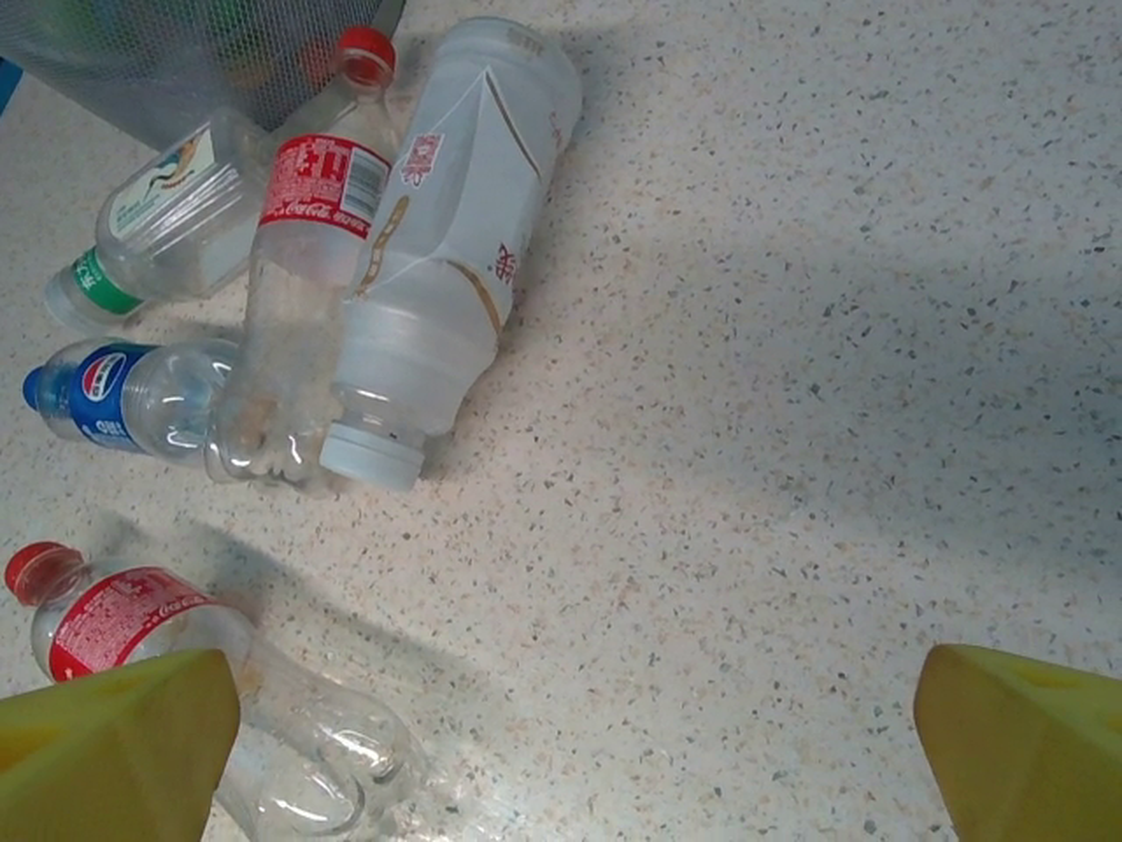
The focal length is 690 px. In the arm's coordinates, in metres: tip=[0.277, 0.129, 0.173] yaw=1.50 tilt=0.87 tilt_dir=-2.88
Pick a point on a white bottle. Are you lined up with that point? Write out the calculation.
White bottle: pixel (497, 113)
Going straight down, the gripper lands at: (748, 678)
Error right in the picture ≈ -0.068 m
Error up in the picture ≈ 0.216 m
Picture right, in the arm's axes = (cos(yaw), sin(yaw)) = (cos(1.50), sin(1.50)) = (0.071, 0.997)
Picture up, in the arm's axes = (-sin(yaw), cos(yaw)) = (-0.997, 0.071)
Move = error right * picture right + error up * picture up = -0.068 * (0.071, 0.997) + 0.216 * (-0.997, 0.071) = (-0.220, -0.052) m
Goal = tip + move = (0.277, 0.129) + (-0.220, -0.052) = (0.057, 0.077) m
Length of the move = sqrt((-0.220)^2 + (-0.052)^2) = 0.226 m
Lined up (within 0.02 m)? 0.226 >= 0.02, so no
